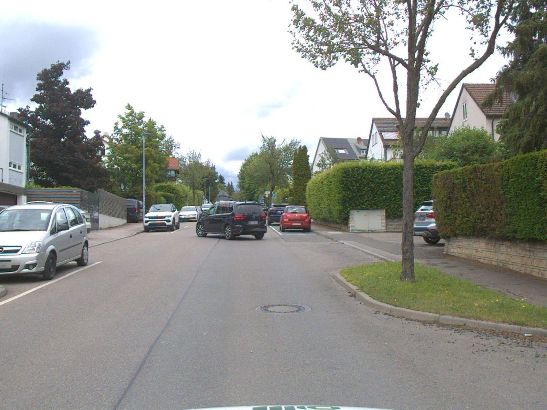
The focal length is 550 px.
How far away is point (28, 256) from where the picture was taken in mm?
11384

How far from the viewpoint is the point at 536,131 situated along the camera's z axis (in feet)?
47.4

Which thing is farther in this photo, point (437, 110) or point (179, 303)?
point (437, 110)

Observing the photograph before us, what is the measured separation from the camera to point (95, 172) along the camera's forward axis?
1935 inches

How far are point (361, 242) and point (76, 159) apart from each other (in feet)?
104

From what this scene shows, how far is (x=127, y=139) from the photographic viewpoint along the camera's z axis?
53630mm

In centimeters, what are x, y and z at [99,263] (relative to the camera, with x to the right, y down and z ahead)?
(-488, 156, 1549)

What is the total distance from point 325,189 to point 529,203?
24.0 meters

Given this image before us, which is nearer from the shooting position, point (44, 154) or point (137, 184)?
point (44, 154)

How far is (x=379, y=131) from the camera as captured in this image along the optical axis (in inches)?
2694

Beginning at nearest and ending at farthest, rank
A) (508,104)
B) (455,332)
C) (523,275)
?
(455,332) → (523,275) → (508,104)

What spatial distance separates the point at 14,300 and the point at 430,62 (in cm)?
874

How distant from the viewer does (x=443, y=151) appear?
108ft

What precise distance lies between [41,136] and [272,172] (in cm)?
2523

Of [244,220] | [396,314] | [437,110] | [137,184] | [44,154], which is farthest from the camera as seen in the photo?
[137,184]

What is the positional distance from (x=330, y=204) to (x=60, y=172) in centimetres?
2534

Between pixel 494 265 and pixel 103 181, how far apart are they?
130 ft

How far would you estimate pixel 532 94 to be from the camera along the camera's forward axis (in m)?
13.0

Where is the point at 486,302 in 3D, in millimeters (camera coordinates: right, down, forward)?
(3009, 1314, 7835)

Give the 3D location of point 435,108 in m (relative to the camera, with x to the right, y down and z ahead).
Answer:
(2.85, -1.61, 9.72)

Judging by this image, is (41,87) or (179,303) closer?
(179,303)

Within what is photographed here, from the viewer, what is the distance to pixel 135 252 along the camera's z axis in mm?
18870

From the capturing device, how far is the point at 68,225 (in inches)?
504
